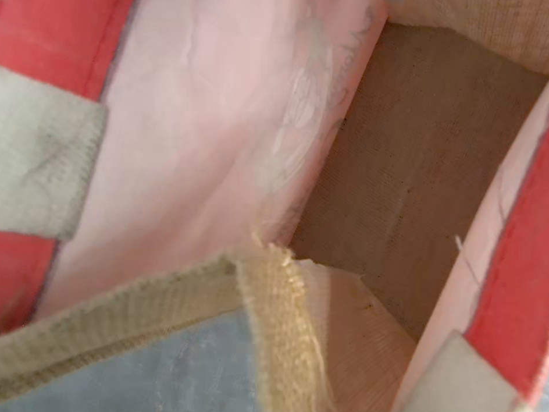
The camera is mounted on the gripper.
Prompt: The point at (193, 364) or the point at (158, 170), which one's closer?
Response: The point at (158, 170).

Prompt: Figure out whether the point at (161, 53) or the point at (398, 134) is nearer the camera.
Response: The point at (161, 53).

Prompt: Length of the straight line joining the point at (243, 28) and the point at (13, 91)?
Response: 8.2 cm.

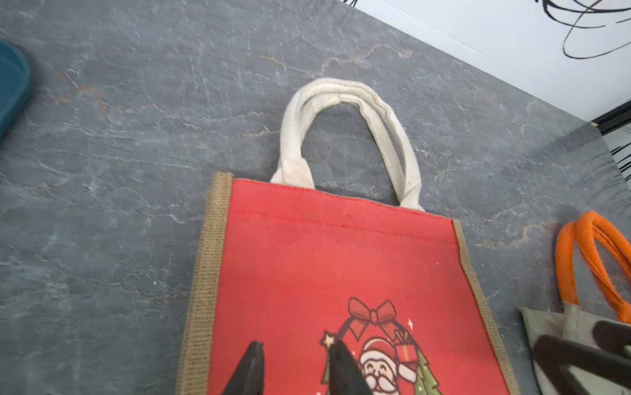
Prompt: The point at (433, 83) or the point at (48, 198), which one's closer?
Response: The point at (48, 198).

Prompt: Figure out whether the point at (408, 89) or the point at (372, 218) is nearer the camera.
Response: The point at (372, 218).

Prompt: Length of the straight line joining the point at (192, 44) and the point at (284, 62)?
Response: 10.0 cm.

